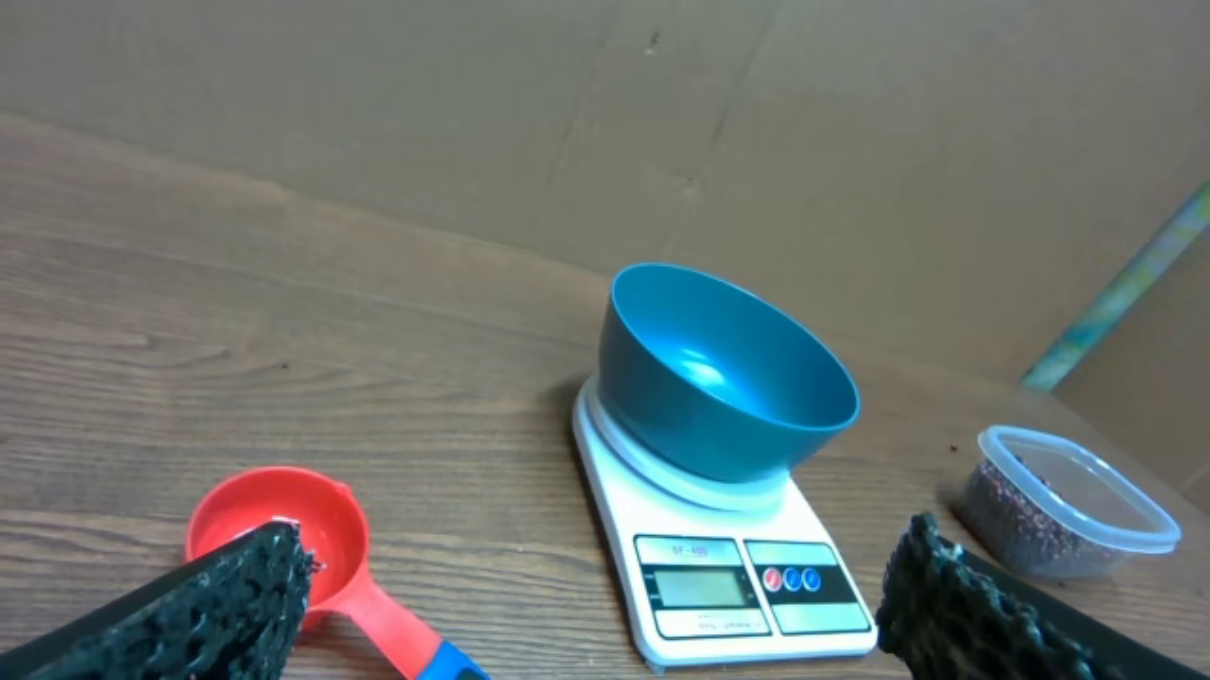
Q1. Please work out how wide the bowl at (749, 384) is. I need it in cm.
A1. roughly 13.8 cm

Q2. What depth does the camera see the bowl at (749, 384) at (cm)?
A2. That's 45.7 cm.

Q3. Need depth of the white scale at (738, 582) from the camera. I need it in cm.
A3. Close to 33.1 cm.

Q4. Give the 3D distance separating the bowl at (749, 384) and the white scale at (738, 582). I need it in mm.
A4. 164 mm or so.

